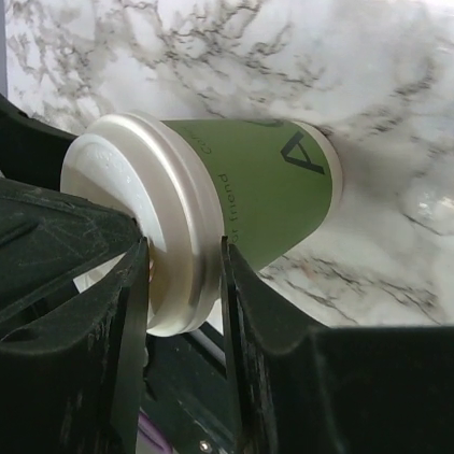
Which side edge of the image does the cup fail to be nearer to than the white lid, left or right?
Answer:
left
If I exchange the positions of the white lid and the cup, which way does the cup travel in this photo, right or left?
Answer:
left
